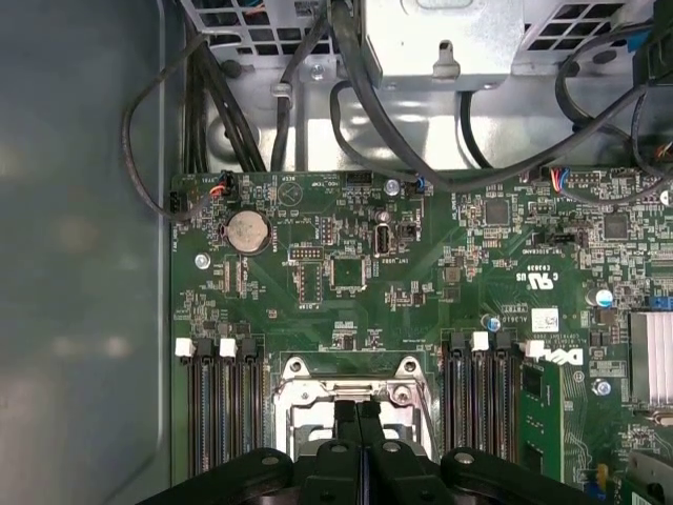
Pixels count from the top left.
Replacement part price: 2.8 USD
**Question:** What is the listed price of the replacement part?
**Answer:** 2.8 USD

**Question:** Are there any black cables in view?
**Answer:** Yes, there are several.

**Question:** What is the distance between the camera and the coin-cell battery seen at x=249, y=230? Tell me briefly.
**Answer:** It's about 20.2 cm away.

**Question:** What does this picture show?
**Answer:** It shows a green Dell circuit board inside a metal case, with cables above it and a black gripper reaching in from the bottom edge.

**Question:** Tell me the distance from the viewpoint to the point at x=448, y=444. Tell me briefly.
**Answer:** I'd say 20.1 cm.

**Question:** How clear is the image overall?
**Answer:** The image is fairly clear and evenly lit, though fine details look a little soft.

